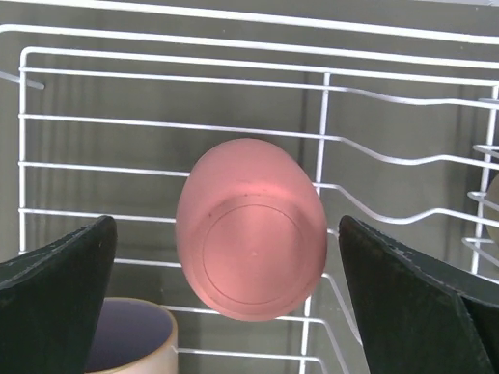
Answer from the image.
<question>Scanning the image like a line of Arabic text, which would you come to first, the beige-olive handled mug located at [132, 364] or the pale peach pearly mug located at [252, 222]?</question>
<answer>the pale peach pearly mug</answer>
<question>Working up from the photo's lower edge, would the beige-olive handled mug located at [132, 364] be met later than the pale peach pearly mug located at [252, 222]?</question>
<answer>no</answer>
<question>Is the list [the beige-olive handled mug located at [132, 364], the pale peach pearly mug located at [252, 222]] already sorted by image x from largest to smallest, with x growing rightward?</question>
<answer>no</answer>
